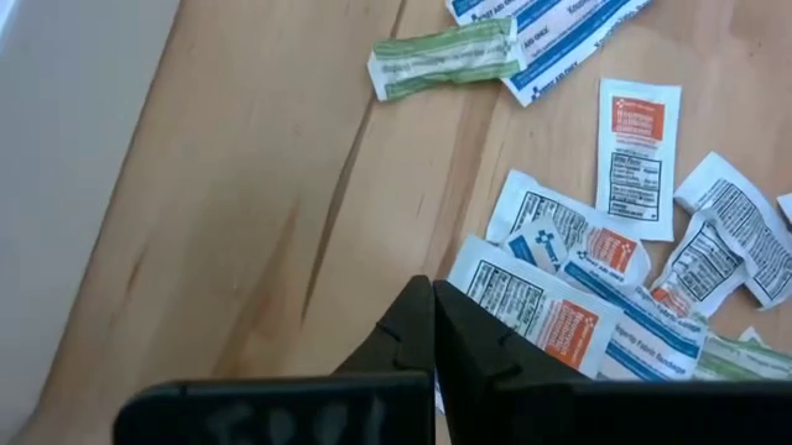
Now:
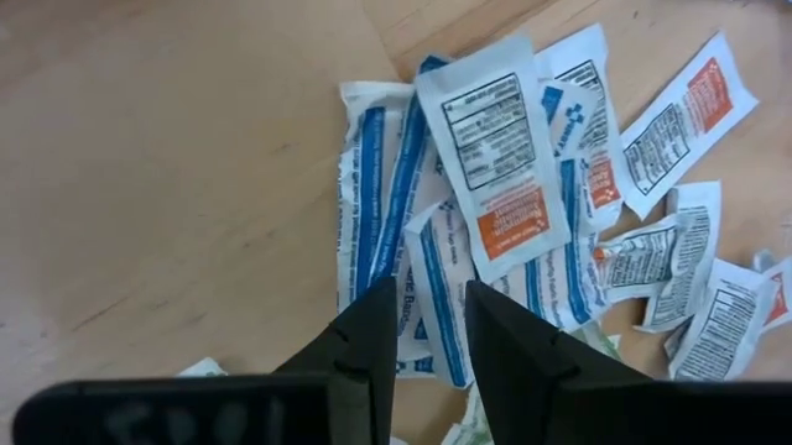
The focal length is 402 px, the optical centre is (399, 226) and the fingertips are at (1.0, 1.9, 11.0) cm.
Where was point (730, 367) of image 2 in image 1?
out of view
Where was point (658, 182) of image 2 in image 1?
[659, 202]
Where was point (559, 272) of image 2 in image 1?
[640, 333]
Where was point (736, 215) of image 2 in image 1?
[756, 163]
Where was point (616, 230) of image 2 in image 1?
[657, 267]
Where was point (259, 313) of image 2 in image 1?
out of view
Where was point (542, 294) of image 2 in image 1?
[641, 359]
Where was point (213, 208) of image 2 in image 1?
out of view
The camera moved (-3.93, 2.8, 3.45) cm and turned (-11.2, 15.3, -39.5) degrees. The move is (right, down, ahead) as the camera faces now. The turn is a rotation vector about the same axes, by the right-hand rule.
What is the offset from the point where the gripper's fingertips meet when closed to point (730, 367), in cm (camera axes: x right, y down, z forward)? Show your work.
Match in image 1: out of view, so can't triangulate
Depth ≈ 16.8 cm
Right of the camera ≈ 14.0 cm
Down from the camera ≈ 6.0 cm
Offset = (right, down, depth) − fingertips = (14.0, 6.0, 16.8) − (1.0, 1.9, 11.0) = (13.0, 4.1, 5.8) cm
Between the fingers? no
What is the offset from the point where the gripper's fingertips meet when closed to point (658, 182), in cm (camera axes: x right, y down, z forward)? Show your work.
Match in image 1: (659, 202)
Lens distortion: small
Without the rotation = (659, 202) rotated by (11.2, -15.3, 39.5) degrees = (519, 253)
Parallax in x = 519 − 658 = -139 px
Pixels from centre = 519 − 399 = 120 px
Depth = (focal length × move right − pixels from centre × move ahead) ÷ parallax = (402 × (-3.93) − 120 × 3.45) ÷ (-139) = (-1579.86 − 414) ÷ (-139) = -1993.86 ÷ (-139) = 14.3 cm
Right of the camera = (x − centre x) × depth ÷ focal length = (658 − 399) × 14.3 ÷ 402 = 9.2 cm
Down from the camera = (y − centre y) × depth ÷ focal length = (182 − 226) × 14.3 ÷ 402 = -1.6 cm
Offset = (right, down, depth) − fingertips = (9.2, -1.6, 14.3) − (1.0, 1.9, 11.0) = (8.2, -3.5, 3.3) cm
Between the fingers? no
